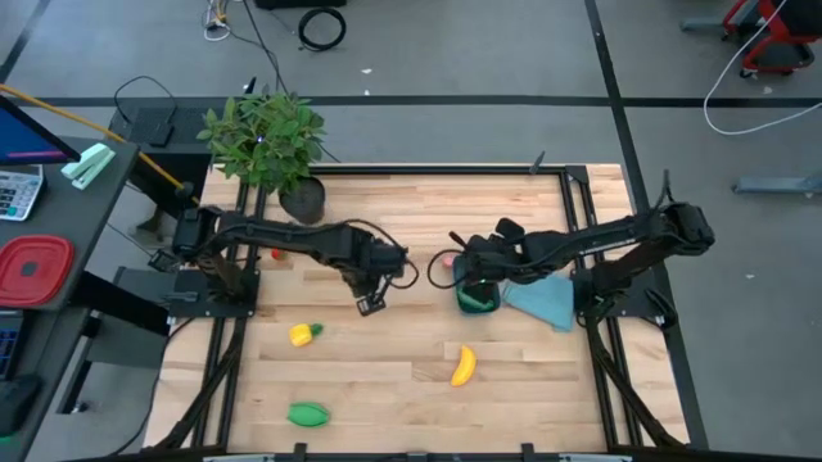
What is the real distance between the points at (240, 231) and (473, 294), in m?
0.474
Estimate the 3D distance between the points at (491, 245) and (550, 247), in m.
0.152
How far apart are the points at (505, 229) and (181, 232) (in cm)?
61.2
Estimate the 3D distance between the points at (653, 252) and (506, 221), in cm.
27.9
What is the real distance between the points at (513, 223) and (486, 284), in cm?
14.2
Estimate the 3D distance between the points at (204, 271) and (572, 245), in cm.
69.7
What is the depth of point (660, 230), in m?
0.645
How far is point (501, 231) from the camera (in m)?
0.876
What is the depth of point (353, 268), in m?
0.716
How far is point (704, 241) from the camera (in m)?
0.668
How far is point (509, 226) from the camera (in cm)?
87.6
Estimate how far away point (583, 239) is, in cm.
69.3
